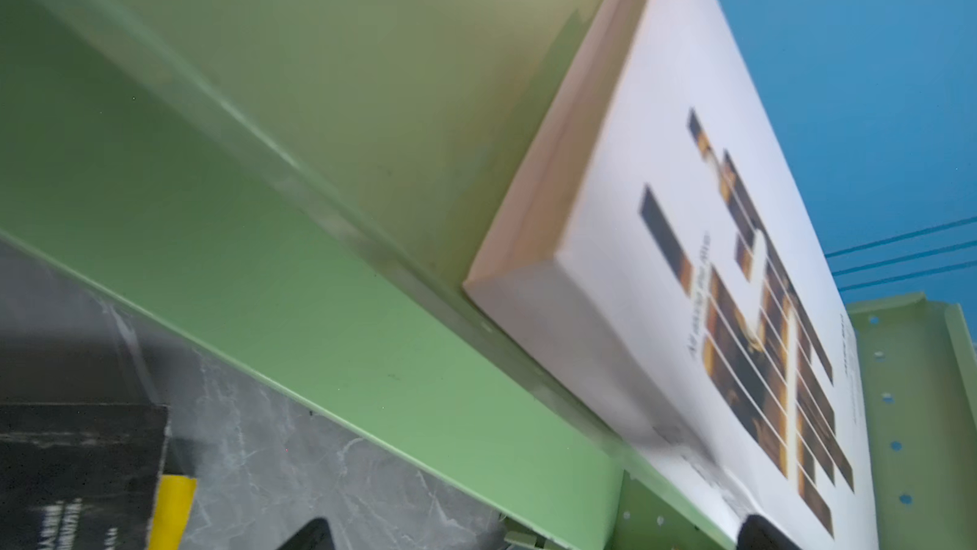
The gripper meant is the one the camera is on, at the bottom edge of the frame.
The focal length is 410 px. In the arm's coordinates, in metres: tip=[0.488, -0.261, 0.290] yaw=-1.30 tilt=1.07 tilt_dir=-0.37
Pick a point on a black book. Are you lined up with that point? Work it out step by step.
Black book: pixel (62, 464)
Where the gripper would land if it went straight down: (224, 485)
Offset right in the picture ≈ -0.074 m
Offset up in the picture ≈ 0.014 m
Picture right, in the arm's axes = (cos(yaw), sin(yaw)) = (cos(-1.30), sin(-1.30)) = (0.267, -0.964)
Picture up, in the arm's axes = (-sin(yaw), cos(yaw)) = (0.964, 0.267)
Move = offset right × picture right + offset up × picture up = -0.074 × (0.267, -0.964) + 0.014 × (0.964, 0.267) = (-0.006, 0.075) m
Target = tip + move = (0.488, -0.261) + (-0.006, 0.075) = (0.482, -0.186) m
Distance to move = √((-0.006)² + 0.075²) = 0.075 m
Lined up (within 0.02 m)? 0.075 ≥ 0.02, so no
